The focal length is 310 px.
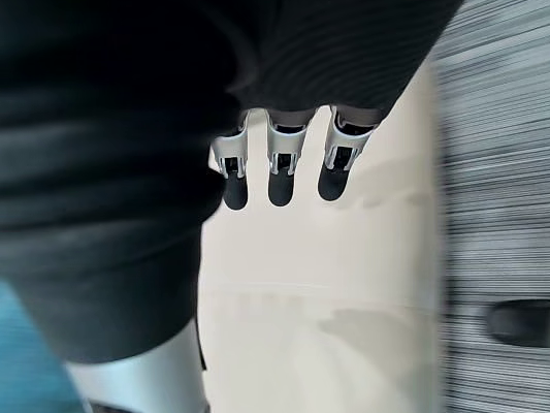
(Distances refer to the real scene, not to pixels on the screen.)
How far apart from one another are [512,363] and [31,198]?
598 millimetres

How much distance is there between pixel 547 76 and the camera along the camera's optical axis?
54.8cm

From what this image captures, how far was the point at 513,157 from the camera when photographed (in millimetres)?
535

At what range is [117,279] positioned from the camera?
51 millimetres

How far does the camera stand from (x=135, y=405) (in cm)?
5.9

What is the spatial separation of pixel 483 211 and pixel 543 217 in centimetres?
7.5

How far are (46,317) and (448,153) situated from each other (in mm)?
649

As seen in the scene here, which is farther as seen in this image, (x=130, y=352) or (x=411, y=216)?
(x=411, y=216)

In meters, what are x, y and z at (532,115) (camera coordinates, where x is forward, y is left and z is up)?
(0.542, -0.417, 0.147)

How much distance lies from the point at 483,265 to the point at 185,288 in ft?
1.858

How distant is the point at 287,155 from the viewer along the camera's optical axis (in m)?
0.165

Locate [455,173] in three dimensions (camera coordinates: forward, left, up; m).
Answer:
(0.571, -0.313, 0.055)

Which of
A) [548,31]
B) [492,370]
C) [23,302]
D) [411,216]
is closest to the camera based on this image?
[23,302]

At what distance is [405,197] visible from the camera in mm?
300

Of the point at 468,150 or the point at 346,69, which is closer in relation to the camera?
the point at 346,69

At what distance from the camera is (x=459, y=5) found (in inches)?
2.64

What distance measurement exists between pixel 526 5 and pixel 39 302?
2.689 feet

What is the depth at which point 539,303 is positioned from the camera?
1.501 feet

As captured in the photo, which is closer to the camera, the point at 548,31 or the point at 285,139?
the point at 285,139

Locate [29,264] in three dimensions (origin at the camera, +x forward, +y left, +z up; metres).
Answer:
(0.046, 0.038, -0.009)

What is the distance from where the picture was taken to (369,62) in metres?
0.067

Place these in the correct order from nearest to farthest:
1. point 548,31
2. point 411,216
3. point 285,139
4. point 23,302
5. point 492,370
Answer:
point 23,302 < point 285,139 < point 411,216 < point 492,370 < point 548,31

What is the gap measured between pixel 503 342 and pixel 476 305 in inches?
2.32
